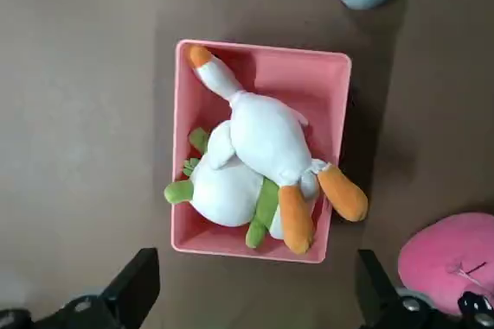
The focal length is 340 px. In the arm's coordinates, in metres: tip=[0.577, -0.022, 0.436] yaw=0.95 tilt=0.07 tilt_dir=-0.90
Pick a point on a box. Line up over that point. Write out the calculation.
Box: at (308, 79)
Spot straight below the gripper: (276, 133)
Gap right in the image ≈ 0.050 m
Gap up in the image ≈ 0.071 m
Image right, in the arm's axes = (cos(yaw), sin(yaw)) = (cos(0.95), sin(0.95)) = (0.582, 0.813)
Image up, in the arm's axes = (-sin(yaw), cos(yaw)) = (-0.813, 0.582)
Move = gap right * image right + gap up * image up = 0.050 * (0.582, 0.813) + 0.071 * (-0.813, 0.582) = (-0.029, 0.082) m
New position = tip + move = (0.577, -0.022) + (-0.029, 0.082) = (0.548, 0.060) m
Distance to move = sqrt((-0.029)^2 + 0.082^2) = 0.087 m
Lined up before moving (within 0.02 m)? 0.087 >= 0.02, so no
